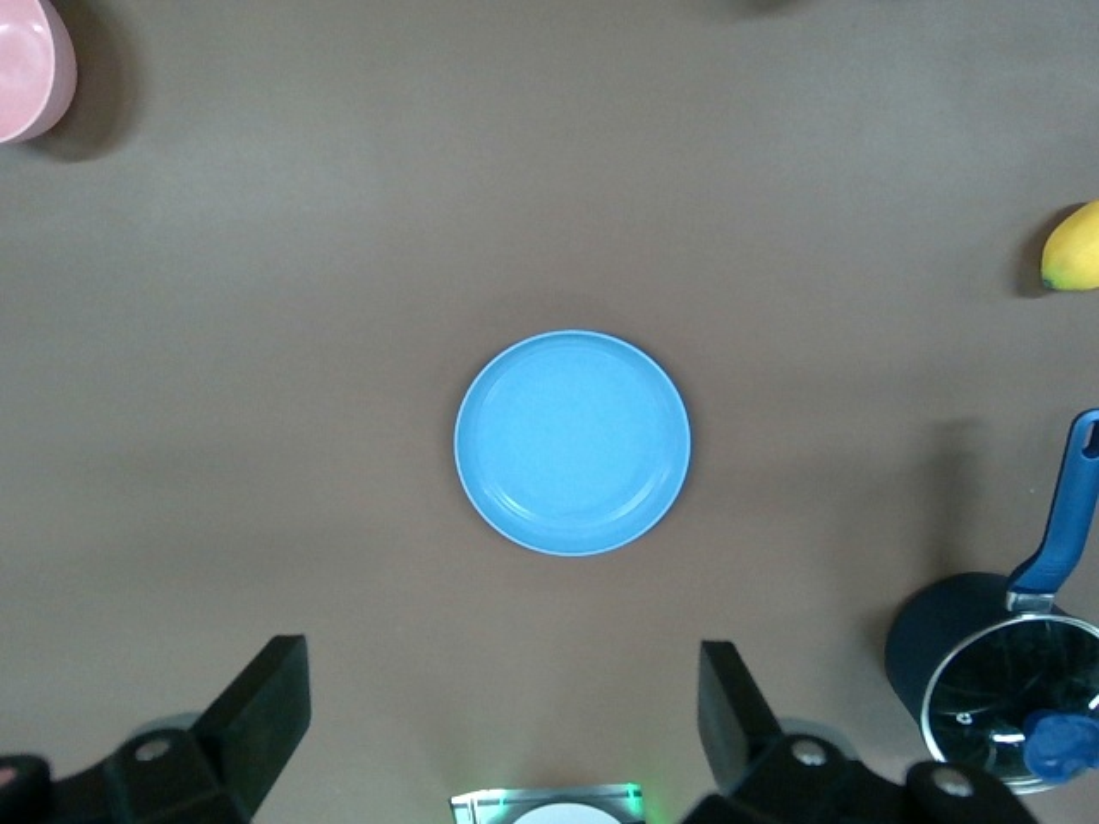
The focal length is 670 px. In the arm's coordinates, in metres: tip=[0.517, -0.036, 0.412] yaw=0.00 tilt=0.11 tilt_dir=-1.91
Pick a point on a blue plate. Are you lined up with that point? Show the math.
Blue plate: at (574, 430)
Where the gripper would land: (553, 379)
Offset right in the picture ≈ 0.017 m
Offset up in the picture ≈ -0.044 m
Picture right, in the arm's axes = (cos(yaw), sin(yaw)) = (cos(0.00), sin(0.00)) = (1.000, 0.000)
Picture up, in the arm's axes = (-sin(yaw), cos(yaw)) = (0.000, 1.000)
Move = offset right × picture right + offset up × picture up = 0.017 × (1.000, 0.000) + (-0.044) × (0.000, 1.000) = (0.017, -0.044) m
Target = tip + move = (0.517, -0.036) + (0.017, -0.044) = (0.534, -0.080) m
Length of the move = √(0.017² + (-0.044)²) = 0.047 m
Lined up (within 0.02 m)? 0.047 ≥ 0.02, so no
